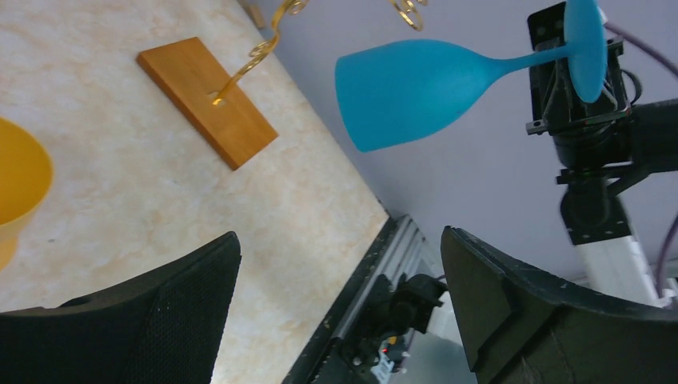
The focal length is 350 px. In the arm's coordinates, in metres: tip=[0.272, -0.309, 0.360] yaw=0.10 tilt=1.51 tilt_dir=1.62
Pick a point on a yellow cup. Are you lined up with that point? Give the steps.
Yellow cup: pixel (26, 171)
Spot straight below the gripper: (126, 351)
Offset right in the image ≈ -0.132 m
Offset up in the image ≈ 0.081 m
Image right, in the arm's axes = (cos(yaw), sin(yaw)) = (cos(0.10), sin(0.10)) = (0.995, 0.100)
Image up, in the arm's axes = (-sin(yaw), cos(yaw)) = (-0.100, 0.995)
Move = offset right · image right + offset up · image up = -0.132 · (0.995, 0.100) + 0.081 · (-0.100, 0.995) = (-0.139, 0.067) m
Target = tip + move = (0.272, -0.309) + (-0.139, 0.067) = (0.133, -0.242) m
Length of the move = √((-0.139)² + 0.067²) = 0.154 m
Lined up (within 0.02 m)? 0.154 ≥ 0.02, so no
